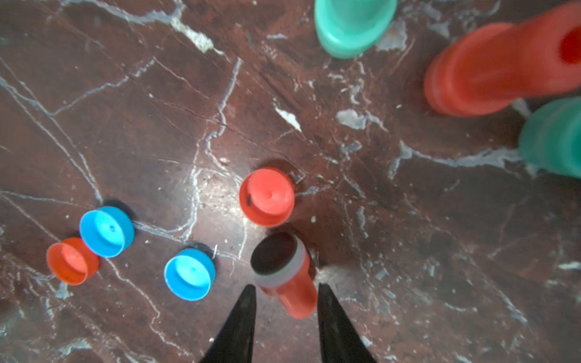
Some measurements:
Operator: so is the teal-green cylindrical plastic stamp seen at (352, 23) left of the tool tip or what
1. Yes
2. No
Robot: 2
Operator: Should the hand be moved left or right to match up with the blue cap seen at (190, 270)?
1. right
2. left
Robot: 2
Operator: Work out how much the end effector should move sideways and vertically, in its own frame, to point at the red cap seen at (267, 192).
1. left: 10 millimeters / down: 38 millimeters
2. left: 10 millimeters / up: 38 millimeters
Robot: 2
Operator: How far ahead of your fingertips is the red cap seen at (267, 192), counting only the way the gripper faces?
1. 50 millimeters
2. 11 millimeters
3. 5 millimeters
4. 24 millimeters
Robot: 4
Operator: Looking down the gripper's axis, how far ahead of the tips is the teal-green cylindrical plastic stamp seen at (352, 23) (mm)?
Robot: 12 millimeters
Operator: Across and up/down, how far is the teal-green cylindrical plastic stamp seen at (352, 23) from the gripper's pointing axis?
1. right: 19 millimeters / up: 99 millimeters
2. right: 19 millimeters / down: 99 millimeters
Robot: 1
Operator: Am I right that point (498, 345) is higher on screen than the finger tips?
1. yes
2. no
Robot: 2
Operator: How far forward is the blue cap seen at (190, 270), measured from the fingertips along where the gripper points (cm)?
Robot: 2.0 centimeters
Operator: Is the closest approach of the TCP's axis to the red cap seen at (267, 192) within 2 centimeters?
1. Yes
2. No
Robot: 2
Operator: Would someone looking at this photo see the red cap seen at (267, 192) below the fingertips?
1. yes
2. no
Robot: 2
